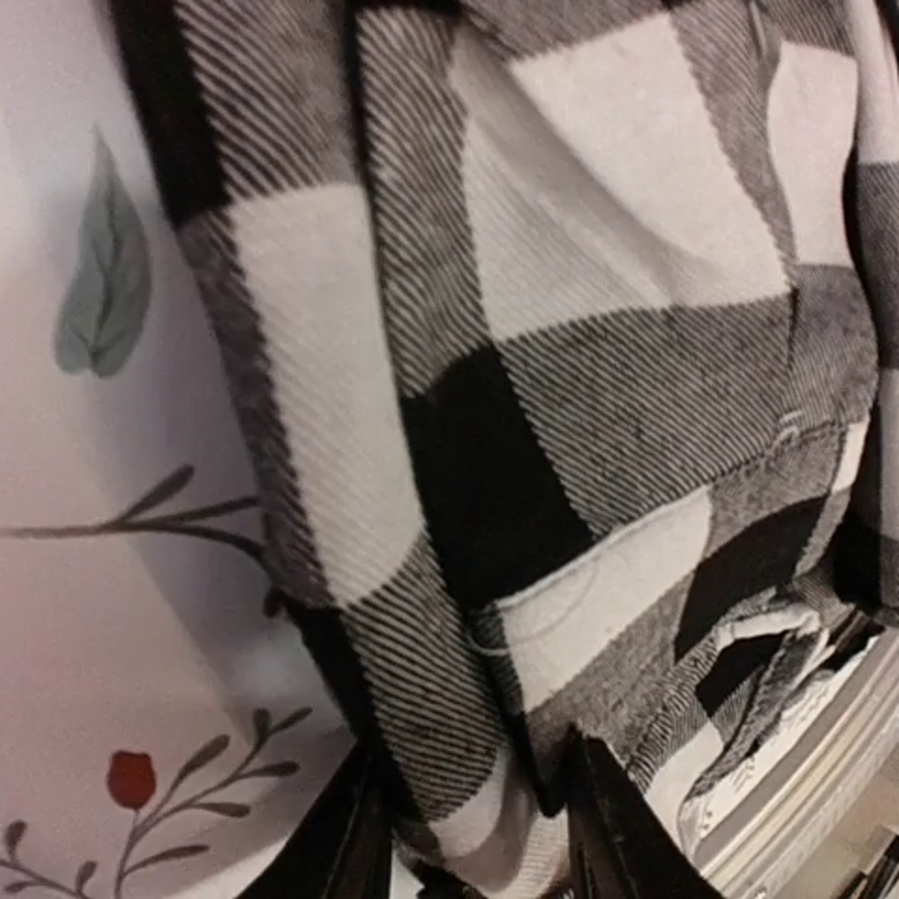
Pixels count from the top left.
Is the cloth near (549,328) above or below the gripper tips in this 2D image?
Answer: above
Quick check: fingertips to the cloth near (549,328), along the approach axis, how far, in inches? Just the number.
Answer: 0.4
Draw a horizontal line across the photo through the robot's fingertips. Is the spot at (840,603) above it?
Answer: yes
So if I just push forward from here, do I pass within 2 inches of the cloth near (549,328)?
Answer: no
